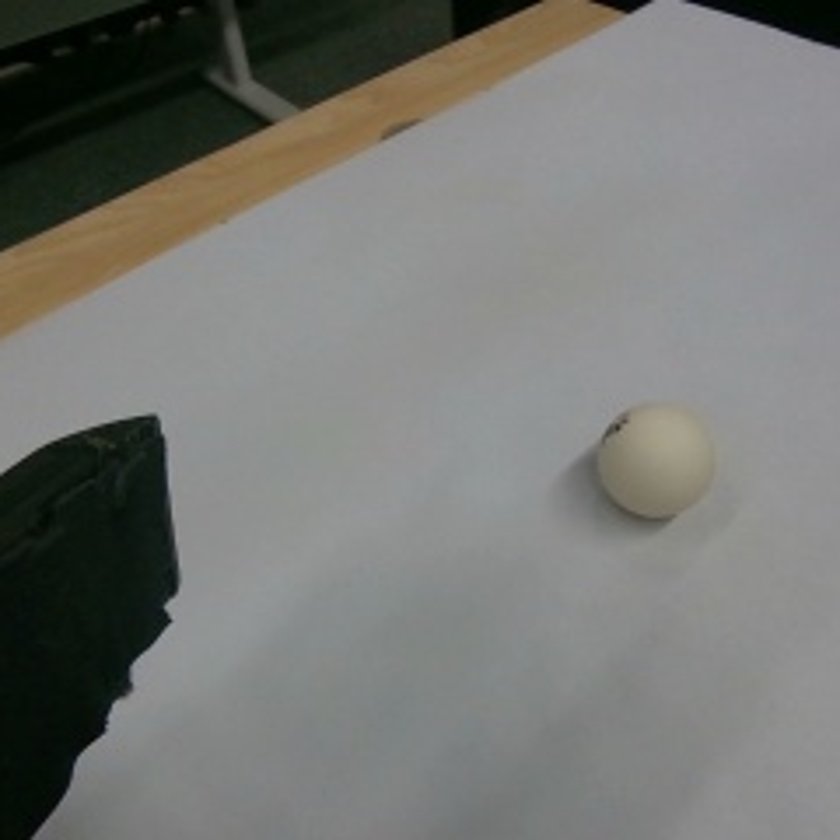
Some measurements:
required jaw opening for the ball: 4.0 cm.
